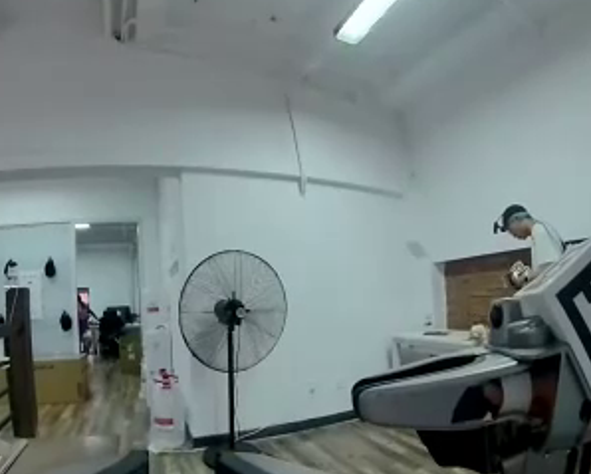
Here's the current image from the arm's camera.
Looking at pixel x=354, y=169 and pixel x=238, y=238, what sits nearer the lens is pixel x=238, y=238.
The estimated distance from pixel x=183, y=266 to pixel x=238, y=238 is 0.5 m.
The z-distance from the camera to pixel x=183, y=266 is 2.1 m.
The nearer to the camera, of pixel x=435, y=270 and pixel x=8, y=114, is pixel x=8, y=114.
